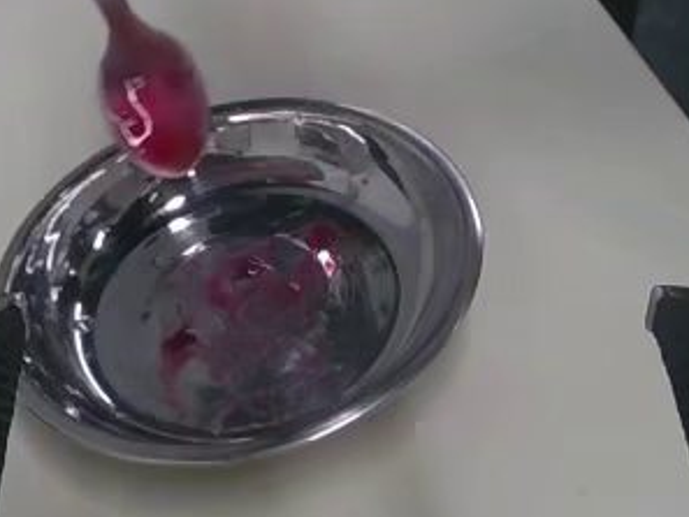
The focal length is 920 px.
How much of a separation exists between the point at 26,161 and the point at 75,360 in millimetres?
115

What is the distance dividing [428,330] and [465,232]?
1.34 inches

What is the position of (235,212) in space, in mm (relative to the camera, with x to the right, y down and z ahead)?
(-36, -15, 298)

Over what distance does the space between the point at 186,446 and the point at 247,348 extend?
49mm

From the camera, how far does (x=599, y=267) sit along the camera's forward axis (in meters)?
0.271

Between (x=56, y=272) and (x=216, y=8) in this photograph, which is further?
(x=216, y=8)

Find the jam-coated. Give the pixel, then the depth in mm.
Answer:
[151, 112], 237 mm

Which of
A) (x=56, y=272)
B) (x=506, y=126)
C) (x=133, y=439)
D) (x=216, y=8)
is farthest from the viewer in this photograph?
(x=216, y=8)

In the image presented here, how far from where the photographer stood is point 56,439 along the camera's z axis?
0.248m

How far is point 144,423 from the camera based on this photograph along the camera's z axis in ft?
0.772

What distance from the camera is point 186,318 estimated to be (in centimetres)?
27.3

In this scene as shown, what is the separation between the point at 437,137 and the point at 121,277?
117 millimetres

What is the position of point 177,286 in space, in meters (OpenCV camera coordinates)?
(-0.052, 0.009, 0.281)

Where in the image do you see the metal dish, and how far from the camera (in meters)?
(418, 274), 0.261 meters

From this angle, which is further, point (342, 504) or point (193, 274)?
point (193, 274)

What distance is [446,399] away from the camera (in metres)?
0.245

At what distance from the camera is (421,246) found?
0.872 ft

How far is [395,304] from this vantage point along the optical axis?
0.847 ft

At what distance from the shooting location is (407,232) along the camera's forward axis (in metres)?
0.272
